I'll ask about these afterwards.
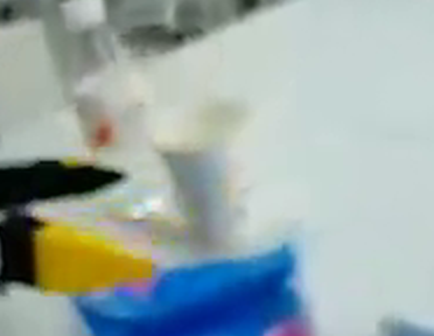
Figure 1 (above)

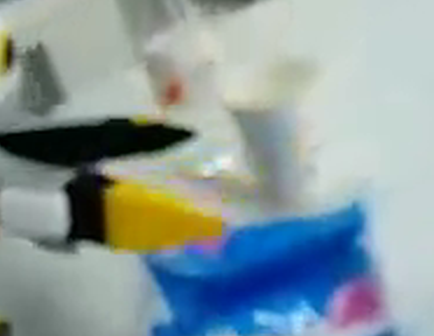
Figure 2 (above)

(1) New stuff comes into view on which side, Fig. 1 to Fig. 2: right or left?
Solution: Left
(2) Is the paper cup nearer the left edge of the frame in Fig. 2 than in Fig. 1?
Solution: No
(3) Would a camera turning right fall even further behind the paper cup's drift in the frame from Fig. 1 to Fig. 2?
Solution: No
